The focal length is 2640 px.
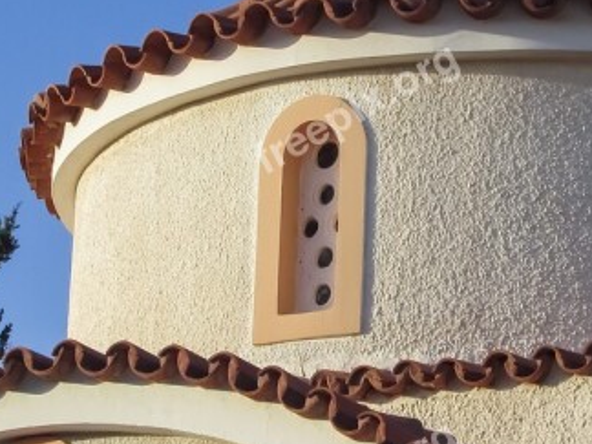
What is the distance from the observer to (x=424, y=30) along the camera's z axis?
12773mm

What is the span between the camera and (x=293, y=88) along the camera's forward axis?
13187mm

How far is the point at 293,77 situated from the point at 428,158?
2.76 feet

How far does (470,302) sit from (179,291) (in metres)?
1.64

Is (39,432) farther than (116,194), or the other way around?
(116,194)

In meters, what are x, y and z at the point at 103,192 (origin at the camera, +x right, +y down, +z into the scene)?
(-1.03, -0.16, 14.13)

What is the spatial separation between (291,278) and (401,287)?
0.64 metres

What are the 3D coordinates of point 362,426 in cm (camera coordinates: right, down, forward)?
(27, 82, 1063)

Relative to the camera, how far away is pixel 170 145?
13664 mm

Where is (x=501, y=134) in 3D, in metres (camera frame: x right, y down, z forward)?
(1.00, -0.43, 12.78)

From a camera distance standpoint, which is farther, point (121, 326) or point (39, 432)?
point (121, 326)

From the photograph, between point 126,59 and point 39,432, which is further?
point 126,59

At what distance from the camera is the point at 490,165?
12759 mm

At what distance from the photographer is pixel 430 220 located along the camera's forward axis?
41.9 feet

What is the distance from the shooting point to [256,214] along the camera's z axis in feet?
43.2

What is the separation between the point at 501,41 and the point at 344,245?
4.13 ft

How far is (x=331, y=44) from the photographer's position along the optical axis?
42.5 ft

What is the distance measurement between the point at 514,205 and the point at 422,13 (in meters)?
1.02

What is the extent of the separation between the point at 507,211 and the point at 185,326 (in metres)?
1.79

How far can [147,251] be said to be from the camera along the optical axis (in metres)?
13.6

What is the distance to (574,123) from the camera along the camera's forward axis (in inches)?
502
